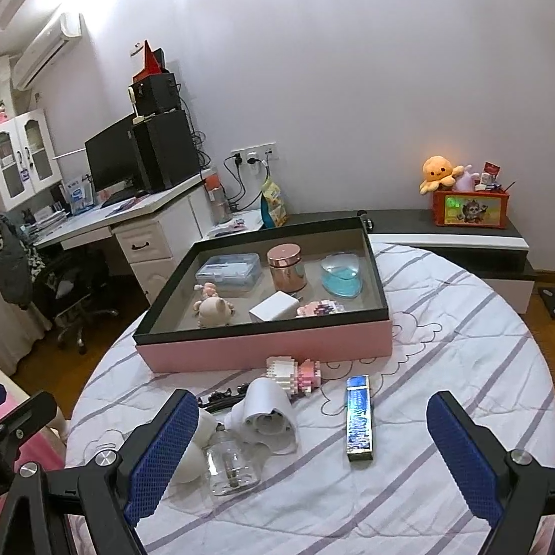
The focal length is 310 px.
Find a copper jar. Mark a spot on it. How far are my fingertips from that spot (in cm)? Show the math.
Where the fingertips would meet: pixel (312, 396), depth ≈ 12.9 cm
Copper jar: pixel (286, 267), depth ≈ 39.4 cm
Ahead = object depth − fingertip depth = 39.4 − 12.9 = 26.5 cm
Right of the fingertips ≈ -3.1 cm
Down from the fingertips ≈ -9.3 cm
Total distance = √(ahead² + right² + down²) = √(26.5² + (-3.1)² + (-9.3)²) = 28.3 cm
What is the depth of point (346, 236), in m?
0.469
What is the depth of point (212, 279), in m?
0.439
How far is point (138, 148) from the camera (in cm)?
111.7
